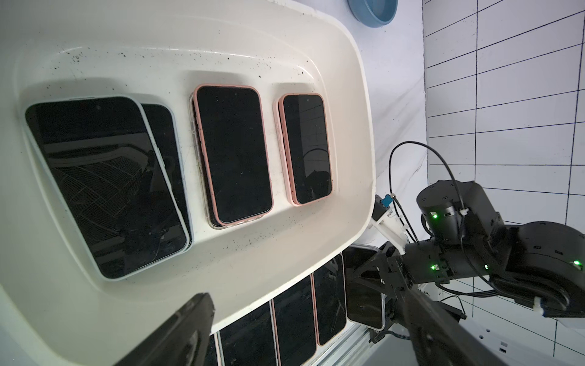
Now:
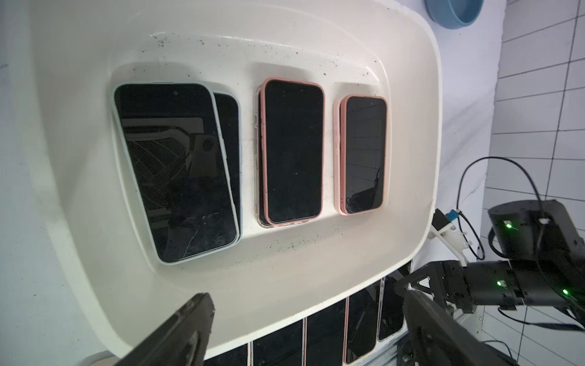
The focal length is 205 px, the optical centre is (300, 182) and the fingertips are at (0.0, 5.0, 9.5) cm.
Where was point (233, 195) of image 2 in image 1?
[178, 202]
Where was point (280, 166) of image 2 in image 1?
[224, 167]
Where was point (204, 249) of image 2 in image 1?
[152, 259]
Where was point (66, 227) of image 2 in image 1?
out of view
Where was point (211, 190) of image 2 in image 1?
[153, 200]
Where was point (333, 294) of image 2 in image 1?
[288, 278]
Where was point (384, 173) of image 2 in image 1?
[330, 163]
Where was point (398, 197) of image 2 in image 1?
[346, 183]
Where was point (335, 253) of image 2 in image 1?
[292, 243]
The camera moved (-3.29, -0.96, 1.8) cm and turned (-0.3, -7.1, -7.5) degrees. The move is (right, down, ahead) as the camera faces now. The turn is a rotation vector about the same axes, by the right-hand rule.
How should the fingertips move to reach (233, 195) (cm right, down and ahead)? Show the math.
In image 1: (178, 202)
Lens distortion: small
Without the rotation = (178, 202) rotated by (0.3, 7.1, 7.5) degrees = (209, 186)
Parallax in x = 209 - 233 = -24 px
Pixels from centre = 209 - 300 = -91 px
Depth = (focal length * move right - pixels from centre * move ahead) / parallax = (205 * (-3.29) - (-91) * 1.8) / (-24) = (-674.45 - (-163.8)) / (-24) = -510.65 / (-24) = 21.3 cm
Right of the camera = (x - centre x) * depth / focal length = (233 - 300) * 21.3 / 205 = -7.0 cm
Down from the camera = (y - centre y) * depth / focal length = (195 - 182) * 21.3 / 205 = 1.4 cm
From the fingertips = (right, down, depth) - fingertips = (-7.0, 1.4, 21.3) - (0.0, 5.0, 9.5) = (-7.0, -3.6, 11.8) cm
Between the fingers? no
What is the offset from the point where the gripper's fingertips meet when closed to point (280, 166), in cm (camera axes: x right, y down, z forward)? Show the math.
In image 1: (224, 167)
Lens distortion: small
Without the rotation = (224, 167) rotated by (0.3, 7.1, 7.5) degrees = (254, 159)
Parallax in x = 254 - 280 = -26 px
Pixels from centre = 254 - 300 = -46 px
Depth = (focal length * move right - pixels from centre * move ahead) / parallax = (205 * (-3.29) - (-46) * 1.8) / (-26) = (-674.45 - (-82.8)) / (-26) = -591.65 / (-26) = 22.8 cm
Right of the camera = (x - centre x) * depth / focal length = (280 - 300) * 22.8 / 205 = -2.2 cm
Down from the camera = (y - centre y) * depth / focal length = (166 - 182) * 22.8 / 205 = -1.8 cm
From the fingertips = (right, down, depth) - fingertips = (-2.2, -1.8, 22.8) - (0.0, 5.0, 9.5) = (-2.2, -6.8, 13.3) cm
Between the fingers? no
